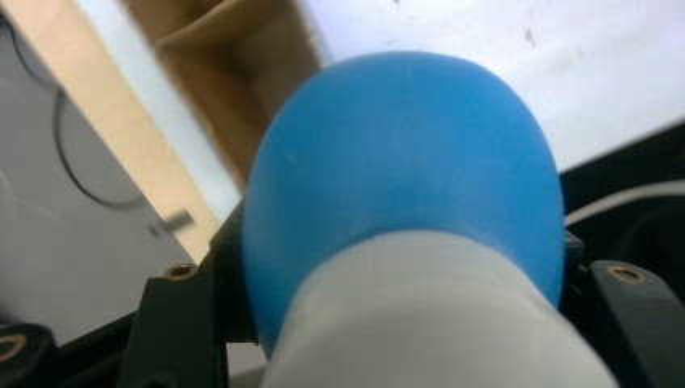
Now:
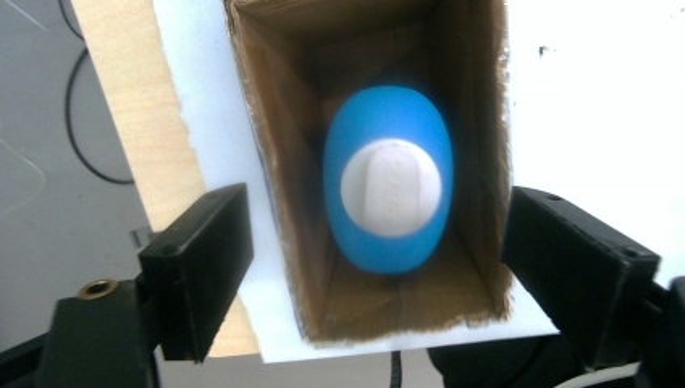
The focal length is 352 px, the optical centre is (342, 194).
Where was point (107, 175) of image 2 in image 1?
[115, 202]
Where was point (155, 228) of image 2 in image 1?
[164, 216]
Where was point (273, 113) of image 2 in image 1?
[199, 99]
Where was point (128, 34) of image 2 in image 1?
[96, 74]
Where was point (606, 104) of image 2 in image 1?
[456, 23]
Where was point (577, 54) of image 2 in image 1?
out of view
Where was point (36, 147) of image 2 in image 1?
[47, 197]
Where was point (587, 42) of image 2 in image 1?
out of view
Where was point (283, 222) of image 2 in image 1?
[224, 161]
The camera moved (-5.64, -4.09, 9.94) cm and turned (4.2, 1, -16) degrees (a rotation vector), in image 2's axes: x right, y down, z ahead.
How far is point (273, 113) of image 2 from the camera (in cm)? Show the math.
Match in image 1: (199, 99)
Lens distortion: small
With the camera's turn undone = (199, 99) rotated by (-4.2, -1, 16) degrees = (223, 90)
Shift in x = 223 - 273 = -50 px
Pixels from centre = 223 - 342 = -119 px
Depth = (focal length * move right - pixels from centre * move ahead) / shift = (352 * (-5.64) - (-119) * 9.94) / (-50) = (-1985.28 - (-1182.86)) / (-50) = -802.42 / (-50) = 16.0 cm
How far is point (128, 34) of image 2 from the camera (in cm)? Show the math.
Match in image 1: (96, 74)
Lens distortion: small
With the camera's turn undone = (96, 74) rotated by (-4.2, -1, 16) degrees = (133, 38)
Shift in x = 133 - 128 = 5 px, too small to triangulate
Depth: about 31.3 cm
